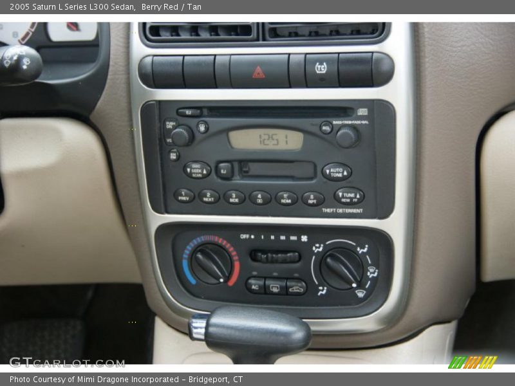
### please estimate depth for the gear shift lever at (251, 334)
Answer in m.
approx. 0.756 m

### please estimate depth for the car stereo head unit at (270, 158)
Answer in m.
approx. 0.794 m

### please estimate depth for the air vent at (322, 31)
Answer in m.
approx. 0.756 m

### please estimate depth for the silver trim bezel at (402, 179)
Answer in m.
approx. 0.766 m

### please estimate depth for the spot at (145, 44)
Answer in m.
approx. 0.788 m

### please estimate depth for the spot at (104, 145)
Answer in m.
approx. 0.842 m

